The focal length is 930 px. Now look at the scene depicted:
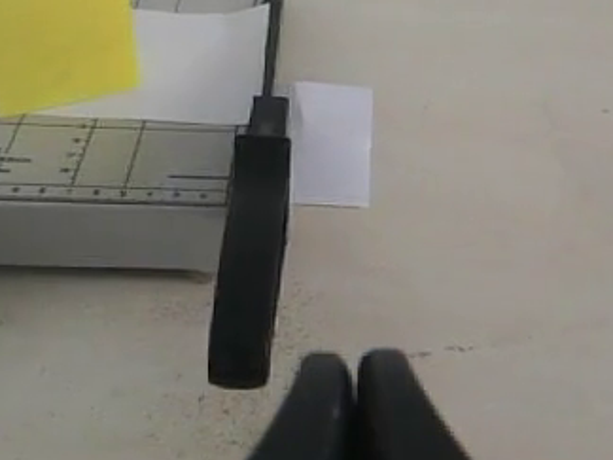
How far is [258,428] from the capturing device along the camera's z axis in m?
0.330

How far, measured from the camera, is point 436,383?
34.5 centimetres

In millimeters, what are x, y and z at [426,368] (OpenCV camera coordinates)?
(45, 51, 350)

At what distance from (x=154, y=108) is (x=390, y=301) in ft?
0.439

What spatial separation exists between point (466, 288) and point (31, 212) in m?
0.174

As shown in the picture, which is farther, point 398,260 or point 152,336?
point 398,260

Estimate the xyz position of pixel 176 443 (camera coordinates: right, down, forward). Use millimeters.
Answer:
(-43, 72, 325)

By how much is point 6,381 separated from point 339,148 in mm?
188

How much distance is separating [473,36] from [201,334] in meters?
0.272

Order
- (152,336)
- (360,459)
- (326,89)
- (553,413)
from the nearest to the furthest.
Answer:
(360,459), (553,413), (152,336), (326,89)

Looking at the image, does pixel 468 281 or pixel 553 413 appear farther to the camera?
pixel 468 281

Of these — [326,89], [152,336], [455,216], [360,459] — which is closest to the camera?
[360,459]

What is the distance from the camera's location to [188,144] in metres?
0.389

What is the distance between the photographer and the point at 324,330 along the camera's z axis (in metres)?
0.364

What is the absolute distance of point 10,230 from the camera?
36.7 centimetres

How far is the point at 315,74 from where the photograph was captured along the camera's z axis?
505 millimetres

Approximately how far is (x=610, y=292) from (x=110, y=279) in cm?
20.4

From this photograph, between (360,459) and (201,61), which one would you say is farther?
(201,61)

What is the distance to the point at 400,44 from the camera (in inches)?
20.93

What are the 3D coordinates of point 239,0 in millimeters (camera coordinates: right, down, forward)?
(-35, -121, 488)

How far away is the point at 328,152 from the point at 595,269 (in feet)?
0.454

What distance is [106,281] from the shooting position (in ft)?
1.256

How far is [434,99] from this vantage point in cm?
48.8
